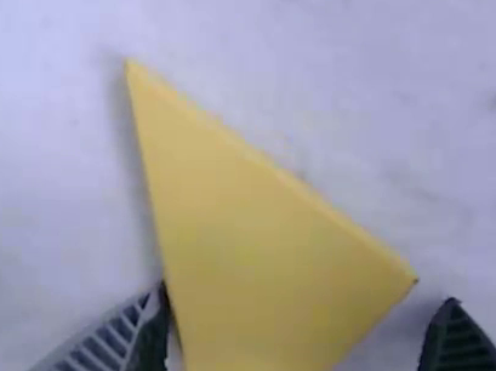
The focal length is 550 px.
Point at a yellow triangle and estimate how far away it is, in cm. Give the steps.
Pixel: (278, 283)
Edge pixels: (165, 273), (366, 233)
Span in pixels = sqrt((366 - 165)^2 + (273 - 233)^2) = 205 px
True span ≈ 4.3 cm
Distance from the camera = focal length * true span / span in pixels = 550 * 4.3 / 205 = 11.5 cm
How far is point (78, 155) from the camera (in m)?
0.12
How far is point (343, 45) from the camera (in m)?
0.10
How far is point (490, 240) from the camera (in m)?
0.12
